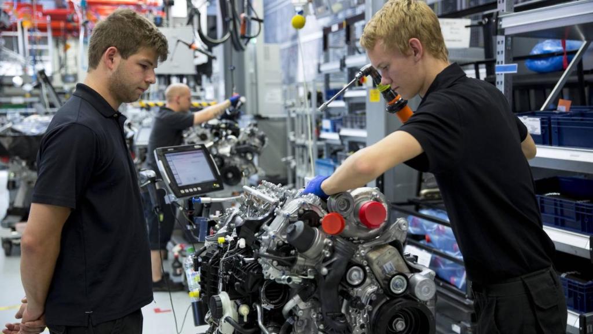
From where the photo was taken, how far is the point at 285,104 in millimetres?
7602

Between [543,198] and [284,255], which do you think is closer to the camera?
[284,255]

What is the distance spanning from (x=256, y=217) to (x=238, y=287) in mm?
270

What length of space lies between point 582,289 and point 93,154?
7.51 feet

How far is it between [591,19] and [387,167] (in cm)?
151

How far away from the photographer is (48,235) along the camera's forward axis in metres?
1.65

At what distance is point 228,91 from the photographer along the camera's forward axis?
773 cm

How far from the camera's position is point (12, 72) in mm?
13453

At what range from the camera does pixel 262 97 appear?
789 centimetres

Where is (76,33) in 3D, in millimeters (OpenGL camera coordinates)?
(-6095, 3676, -14438)

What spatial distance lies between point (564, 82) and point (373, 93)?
1.28 metres

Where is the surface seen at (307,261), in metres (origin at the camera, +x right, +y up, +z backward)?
(0.04, -0.31, -1.73)

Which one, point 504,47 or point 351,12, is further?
point 351,12

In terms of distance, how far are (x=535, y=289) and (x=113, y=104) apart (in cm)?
158

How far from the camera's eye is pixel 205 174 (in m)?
3.46

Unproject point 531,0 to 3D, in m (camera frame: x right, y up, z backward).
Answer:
(1.42, 1.00, -3.16)

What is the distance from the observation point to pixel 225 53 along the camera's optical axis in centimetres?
777

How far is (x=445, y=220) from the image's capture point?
324cm

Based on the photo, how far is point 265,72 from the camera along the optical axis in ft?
25.7

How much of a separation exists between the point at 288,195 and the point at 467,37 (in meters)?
2.15

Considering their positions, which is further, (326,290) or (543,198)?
(543,198)

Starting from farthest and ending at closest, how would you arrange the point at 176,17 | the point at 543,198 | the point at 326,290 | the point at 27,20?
1. the point at 27,20
2. the point at 176,17
3. the point at 543,198
4. the point at 326,290

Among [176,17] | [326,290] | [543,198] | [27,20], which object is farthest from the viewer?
[27,20]
